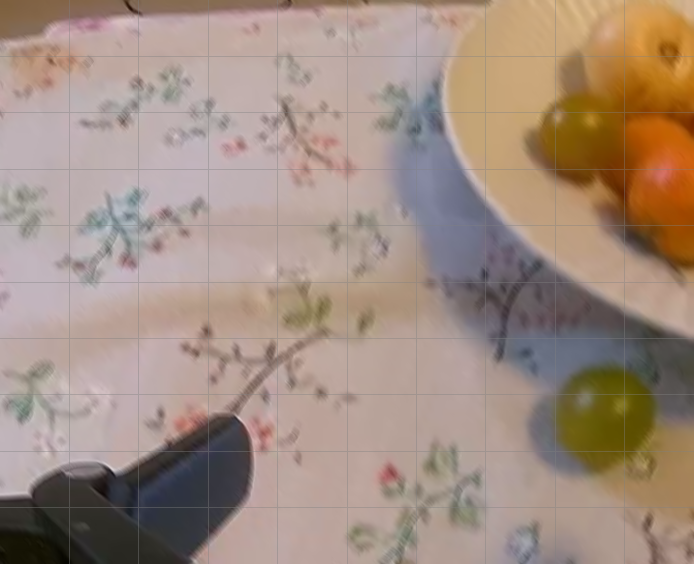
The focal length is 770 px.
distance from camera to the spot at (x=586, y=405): 20.1 centimeters
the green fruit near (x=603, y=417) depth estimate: 19.9 centimeters
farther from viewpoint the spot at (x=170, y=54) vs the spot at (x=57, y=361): the spot at (x=170, y=54)
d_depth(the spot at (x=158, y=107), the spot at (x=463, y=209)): 4.8 centimeters
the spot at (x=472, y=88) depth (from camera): 26.0 centimeters
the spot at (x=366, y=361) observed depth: 23.6 centimeters
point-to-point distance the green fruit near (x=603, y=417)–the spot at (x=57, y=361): 16.8 centimeters
